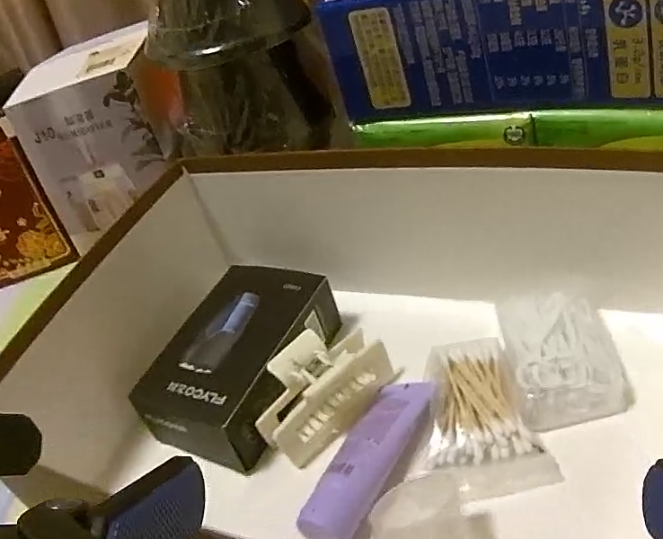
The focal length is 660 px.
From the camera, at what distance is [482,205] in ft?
1.25

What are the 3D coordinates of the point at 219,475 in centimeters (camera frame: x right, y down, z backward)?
(-6.9, 12.2, -38.7)

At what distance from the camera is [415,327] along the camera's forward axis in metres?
0.43

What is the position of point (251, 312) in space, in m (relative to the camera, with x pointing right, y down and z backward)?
(-0.051, 0.027, -0.425)

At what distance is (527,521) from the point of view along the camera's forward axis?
306 millimetres

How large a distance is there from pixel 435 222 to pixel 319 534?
19.6 centimetres

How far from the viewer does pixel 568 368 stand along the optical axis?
343 mm

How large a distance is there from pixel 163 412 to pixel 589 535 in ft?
0.81

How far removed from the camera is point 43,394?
0.37m

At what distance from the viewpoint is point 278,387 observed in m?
0.39

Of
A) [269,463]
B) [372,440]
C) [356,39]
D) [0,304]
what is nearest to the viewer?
[372,440]

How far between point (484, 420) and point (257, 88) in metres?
0.28

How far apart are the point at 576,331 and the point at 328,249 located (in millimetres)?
179

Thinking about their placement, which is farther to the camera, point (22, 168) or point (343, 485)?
point (22, 168)

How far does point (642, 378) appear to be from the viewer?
1.139 ft

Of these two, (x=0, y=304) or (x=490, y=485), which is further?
(x=0, y=304)

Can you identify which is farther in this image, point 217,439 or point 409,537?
point 217,439

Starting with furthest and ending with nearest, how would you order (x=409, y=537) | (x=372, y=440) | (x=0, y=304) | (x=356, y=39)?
(x=0, y=304) > (x=356, y=39) > (x=372, y=440) > (x=409, y=537)

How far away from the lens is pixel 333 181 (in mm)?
420

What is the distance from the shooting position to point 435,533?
316 millimetres

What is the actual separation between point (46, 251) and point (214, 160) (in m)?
0.27

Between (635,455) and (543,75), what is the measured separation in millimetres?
242

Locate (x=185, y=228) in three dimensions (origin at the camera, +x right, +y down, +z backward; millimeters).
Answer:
(-105, -30, -477)
